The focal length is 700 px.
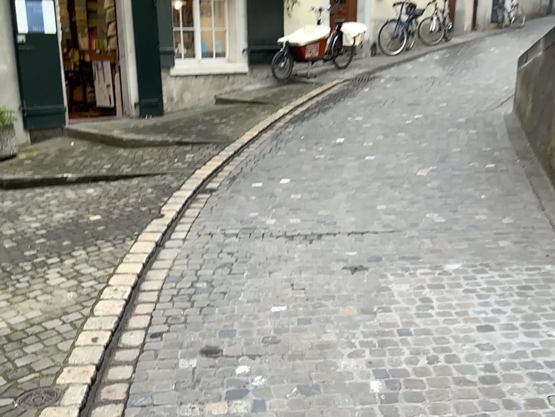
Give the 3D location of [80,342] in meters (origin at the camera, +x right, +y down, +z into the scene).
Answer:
(-1.01, 0.68, 3.54)

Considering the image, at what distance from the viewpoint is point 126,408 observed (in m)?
3.00

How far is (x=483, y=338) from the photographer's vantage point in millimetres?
3499

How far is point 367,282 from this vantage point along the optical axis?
4.31 meters

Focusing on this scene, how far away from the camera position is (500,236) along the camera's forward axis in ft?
16.5

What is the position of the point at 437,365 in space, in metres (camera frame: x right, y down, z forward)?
(0.74, 0.73, 3.25)

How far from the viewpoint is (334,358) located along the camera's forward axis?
3368 mm

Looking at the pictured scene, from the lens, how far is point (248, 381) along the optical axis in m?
3.19

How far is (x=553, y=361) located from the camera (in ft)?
10.6

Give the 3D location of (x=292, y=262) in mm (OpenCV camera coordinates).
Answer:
(96, 364, 4716)

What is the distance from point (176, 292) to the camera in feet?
14.1

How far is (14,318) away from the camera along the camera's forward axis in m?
3.91
